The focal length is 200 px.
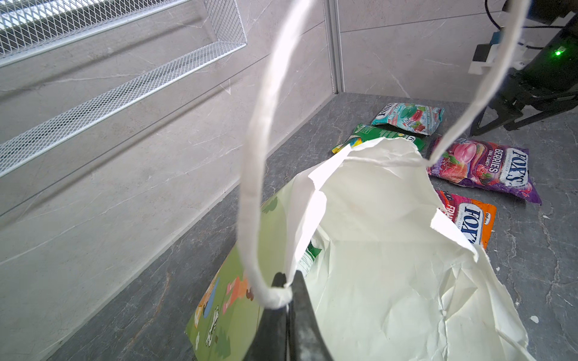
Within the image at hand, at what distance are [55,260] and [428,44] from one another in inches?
38.33

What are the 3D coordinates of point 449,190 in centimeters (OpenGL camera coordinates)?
(30.7, -3.6, -38.7)

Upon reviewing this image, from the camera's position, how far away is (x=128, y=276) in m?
0.442

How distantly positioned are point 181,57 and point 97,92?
155 millimetres

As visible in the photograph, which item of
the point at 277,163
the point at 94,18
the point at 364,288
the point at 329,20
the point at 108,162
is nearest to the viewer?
the point at 364,288

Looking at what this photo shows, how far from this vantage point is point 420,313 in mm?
250

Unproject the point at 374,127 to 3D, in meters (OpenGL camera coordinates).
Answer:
(0.228, 0.108, -0.538)

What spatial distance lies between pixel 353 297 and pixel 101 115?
1.357 ft

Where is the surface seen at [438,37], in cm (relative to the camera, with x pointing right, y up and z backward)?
(41.0, 34.1, -55.1)

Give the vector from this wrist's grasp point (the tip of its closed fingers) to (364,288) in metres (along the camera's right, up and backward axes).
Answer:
(0.106, -0.102, -0.187)

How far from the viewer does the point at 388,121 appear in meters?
0.517

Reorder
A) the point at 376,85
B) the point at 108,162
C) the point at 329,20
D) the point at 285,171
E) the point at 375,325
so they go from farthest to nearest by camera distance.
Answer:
1. the point at 376,85
2. the point at 329,20
3. the point at 285,171
4. the point at 108,162
5. the point at 375,325

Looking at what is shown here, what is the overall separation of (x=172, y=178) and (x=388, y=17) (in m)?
0.727

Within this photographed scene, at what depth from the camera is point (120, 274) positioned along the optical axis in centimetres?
44.1

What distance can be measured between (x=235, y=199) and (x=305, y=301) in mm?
468

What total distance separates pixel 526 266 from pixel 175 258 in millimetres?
598

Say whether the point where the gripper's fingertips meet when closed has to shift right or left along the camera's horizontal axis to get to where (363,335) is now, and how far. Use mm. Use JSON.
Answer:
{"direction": "right", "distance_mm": 93}

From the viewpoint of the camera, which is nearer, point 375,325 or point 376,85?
point 375,325

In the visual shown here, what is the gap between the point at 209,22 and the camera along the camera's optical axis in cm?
42.9

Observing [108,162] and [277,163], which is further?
[277,163]

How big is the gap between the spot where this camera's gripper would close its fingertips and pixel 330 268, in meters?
0.241

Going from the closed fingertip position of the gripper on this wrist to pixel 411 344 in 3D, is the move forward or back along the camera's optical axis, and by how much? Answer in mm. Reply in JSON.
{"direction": "forward", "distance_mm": 140}

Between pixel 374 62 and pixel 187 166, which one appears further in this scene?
pixel 374 62

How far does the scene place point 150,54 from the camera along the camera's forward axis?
14.89 inches

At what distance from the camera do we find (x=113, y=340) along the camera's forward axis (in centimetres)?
35.4

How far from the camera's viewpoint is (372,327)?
0.253 m

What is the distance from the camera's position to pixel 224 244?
17.08 inches
